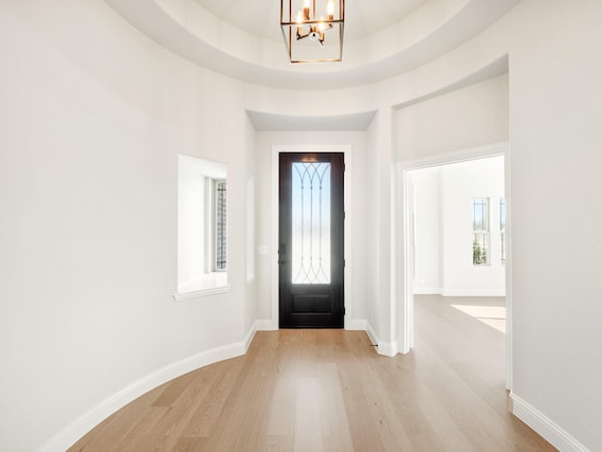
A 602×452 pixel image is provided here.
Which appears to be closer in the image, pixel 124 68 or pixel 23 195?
pixel 23 195

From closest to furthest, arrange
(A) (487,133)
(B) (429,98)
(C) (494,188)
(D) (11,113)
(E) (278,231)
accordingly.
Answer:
(D) (11,113) < (A) (487,133) < (B) (429,98) < (E) (278,231) < (C) (494,188)

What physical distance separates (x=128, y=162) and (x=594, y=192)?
10.2 ft

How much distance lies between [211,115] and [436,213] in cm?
518

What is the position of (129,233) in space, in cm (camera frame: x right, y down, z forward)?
(-136, 6, 233)

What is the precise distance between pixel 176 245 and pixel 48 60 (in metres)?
1.58

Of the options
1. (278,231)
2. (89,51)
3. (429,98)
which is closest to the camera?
(89,51)

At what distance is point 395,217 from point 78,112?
9.56ft

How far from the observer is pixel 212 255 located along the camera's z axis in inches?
152

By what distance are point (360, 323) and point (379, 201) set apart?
1.78m

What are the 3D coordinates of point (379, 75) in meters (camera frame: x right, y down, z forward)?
(0.87, -1.66, 3.16)

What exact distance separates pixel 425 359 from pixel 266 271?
7.36ft

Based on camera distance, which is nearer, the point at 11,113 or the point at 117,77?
the point at 11,113

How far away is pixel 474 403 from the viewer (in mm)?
2251

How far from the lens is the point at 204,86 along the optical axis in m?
3.02

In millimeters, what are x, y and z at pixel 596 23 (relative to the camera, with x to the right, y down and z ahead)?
(1628, -1114, 1541)

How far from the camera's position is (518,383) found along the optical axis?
208cm

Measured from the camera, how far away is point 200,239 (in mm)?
3774

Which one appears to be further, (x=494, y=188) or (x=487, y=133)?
(x=494, y=188)

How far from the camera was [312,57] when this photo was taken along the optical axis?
3.24m

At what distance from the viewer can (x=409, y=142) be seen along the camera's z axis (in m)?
3.14

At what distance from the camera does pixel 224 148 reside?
320cm

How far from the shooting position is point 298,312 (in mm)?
4093
